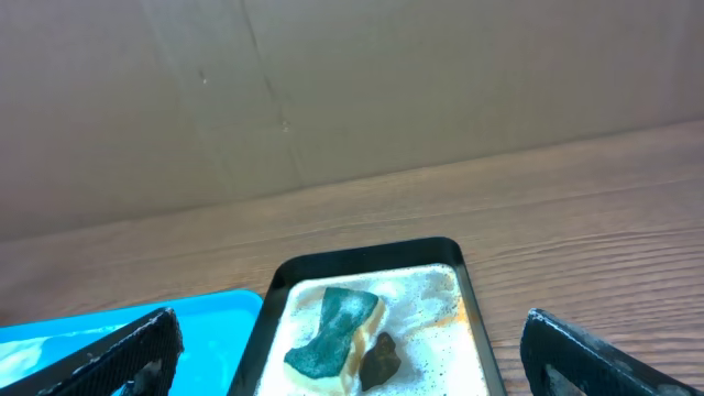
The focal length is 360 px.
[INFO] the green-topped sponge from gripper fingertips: 0.192 meters
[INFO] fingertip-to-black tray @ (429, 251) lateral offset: 0.080 meters to the right
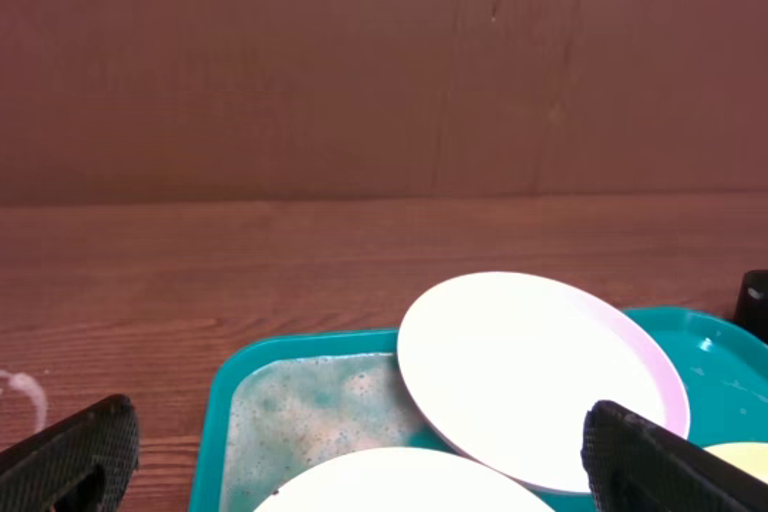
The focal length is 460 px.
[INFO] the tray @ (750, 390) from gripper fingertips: 0.370 meters
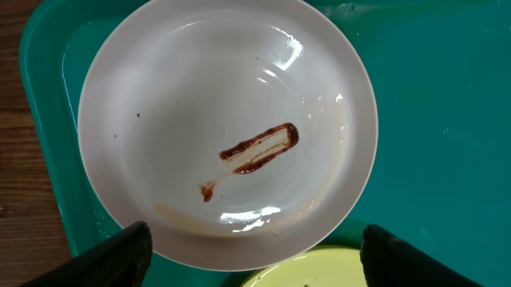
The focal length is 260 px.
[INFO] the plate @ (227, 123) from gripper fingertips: 0.095 meters
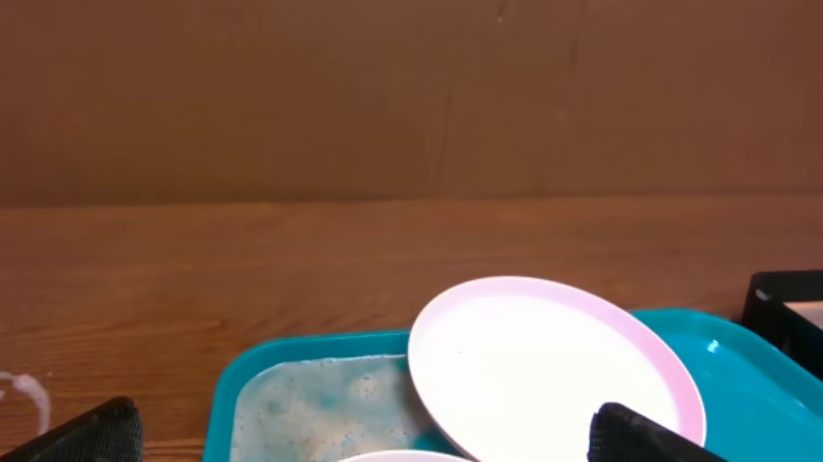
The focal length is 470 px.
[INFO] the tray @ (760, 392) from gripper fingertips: 0.372 meters
